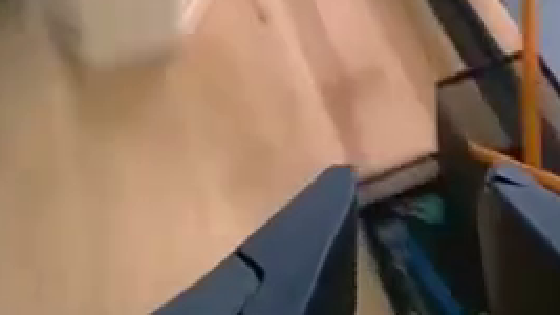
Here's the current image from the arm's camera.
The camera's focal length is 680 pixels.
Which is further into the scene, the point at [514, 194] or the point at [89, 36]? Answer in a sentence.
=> My answer is the point at [89, 36].
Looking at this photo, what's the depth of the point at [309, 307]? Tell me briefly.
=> Roughly 64 millimetres.
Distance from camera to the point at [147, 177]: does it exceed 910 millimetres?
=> no
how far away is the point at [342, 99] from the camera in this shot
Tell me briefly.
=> Roughly 451 millimetres.
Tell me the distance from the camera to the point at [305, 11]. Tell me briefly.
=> Roughly 496 millimetres.
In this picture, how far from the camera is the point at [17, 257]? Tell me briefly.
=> Depth: 432 millimetres.
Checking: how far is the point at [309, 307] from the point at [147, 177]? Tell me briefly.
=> Best guess: 391 millimetres.
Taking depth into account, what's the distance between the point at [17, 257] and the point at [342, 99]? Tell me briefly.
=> roughly 218 millimetres
